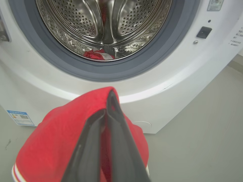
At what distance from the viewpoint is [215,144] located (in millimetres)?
671

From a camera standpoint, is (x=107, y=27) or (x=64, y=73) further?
(x=107, y=27)

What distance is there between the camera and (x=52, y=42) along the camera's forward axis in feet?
0.992

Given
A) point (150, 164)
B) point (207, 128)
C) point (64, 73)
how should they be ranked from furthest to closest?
point (207, 128), point (150, 164), point (64, 73)

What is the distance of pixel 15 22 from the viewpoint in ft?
0.713

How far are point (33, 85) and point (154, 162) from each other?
545 mm

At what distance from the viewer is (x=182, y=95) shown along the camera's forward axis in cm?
39.1

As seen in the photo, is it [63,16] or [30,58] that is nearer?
[30,58]

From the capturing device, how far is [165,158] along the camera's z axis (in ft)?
1.867

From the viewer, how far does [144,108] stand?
0.433 metres

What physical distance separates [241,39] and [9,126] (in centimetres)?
80.5

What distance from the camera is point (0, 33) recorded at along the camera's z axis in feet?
0.730

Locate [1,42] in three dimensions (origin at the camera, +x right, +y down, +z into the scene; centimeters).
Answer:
(-26.5, -10.7, 23.9)

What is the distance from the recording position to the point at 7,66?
266 mm

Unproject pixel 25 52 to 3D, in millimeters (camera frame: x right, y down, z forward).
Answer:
(-222, -91, 265)

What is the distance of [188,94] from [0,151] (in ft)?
2.297

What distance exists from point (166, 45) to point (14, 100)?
0.462m
